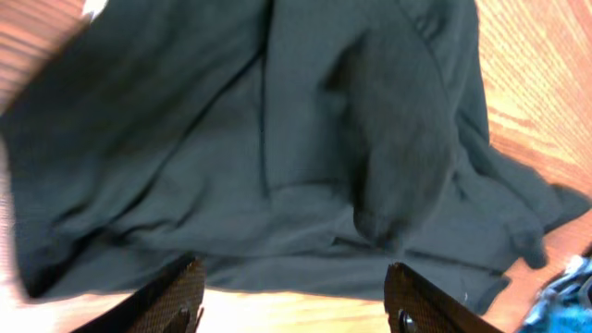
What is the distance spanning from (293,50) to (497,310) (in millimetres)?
653

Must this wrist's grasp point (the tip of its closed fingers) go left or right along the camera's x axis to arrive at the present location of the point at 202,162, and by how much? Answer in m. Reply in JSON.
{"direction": "left", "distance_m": 0.066}

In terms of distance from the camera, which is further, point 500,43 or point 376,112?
point 500,43

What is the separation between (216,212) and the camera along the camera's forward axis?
0.238 meters

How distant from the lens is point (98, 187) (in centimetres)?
19.5

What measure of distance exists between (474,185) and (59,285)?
38.2 centimetres

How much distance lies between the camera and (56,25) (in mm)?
148

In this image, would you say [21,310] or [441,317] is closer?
[441,317]

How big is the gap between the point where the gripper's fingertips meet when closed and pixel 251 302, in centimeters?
24.5

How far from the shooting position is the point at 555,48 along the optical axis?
0.273m

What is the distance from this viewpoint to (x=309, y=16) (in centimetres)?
18.6

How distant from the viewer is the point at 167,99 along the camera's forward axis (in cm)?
18.3

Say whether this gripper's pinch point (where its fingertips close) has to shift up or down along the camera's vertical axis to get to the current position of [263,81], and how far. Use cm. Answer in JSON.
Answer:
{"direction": "up", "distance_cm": 9.0}

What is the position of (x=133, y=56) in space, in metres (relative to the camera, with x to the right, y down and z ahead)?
(-0.091, -0.061, 0.165)

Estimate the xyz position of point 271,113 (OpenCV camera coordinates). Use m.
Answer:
(-0.018, -0.038, 0.210)

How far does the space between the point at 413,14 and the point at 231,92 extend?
0.137 metres

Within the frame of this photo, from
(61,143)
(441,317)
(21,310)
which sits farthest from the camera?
(21,310)

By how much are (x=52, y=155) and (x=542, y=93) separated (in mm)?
416

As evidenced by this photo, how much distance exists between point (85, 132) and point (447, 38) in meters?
0.248

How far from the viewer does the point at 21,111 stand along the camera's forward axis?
0.524ft

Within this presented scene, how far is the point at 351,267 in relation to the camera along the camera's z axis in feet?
1.109

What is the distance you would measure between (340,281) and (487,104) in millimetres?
239

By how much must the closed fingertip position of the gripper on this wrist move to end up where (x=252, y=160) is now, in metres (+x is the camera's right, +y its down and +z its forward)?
(-0.033, -0.039, 0.129)

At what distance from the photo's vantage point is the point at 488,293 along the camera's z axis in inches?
20.31

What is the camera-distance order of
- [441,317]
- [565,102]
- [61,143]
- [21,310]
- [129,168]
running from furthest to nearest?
1. [565,102]
2. [21,310]
3. [129,168]
4. [61,143]
5. [441,317]

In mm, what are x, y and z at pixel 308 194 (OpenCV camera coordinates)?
(10, 24, 260)

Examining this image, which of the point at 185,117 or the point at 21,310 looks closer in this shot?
the point at 185,117
